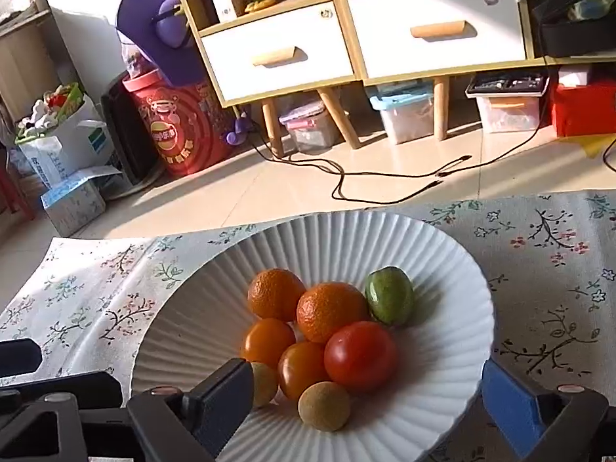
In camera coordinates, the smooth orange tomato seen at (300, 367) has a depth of 24.4 centimeters.
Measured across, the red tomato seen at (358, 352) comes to 3.6 centimeters.
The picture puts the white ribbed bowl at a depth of 21.4 centimeters.
